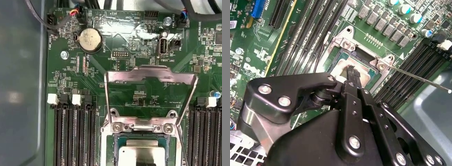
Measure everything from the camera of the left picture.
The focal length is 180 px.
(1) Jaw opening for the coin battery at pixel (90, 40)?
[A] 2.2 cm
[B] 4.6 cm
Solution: [A]
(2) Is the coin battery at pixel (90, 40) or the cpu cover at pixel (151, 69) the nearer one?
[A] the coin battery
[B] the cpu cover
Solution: [B]
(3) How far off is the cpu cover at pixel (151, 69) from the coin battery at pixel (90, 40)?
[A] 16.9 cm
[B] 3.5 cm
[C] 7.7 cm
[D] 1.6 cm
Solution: [C]
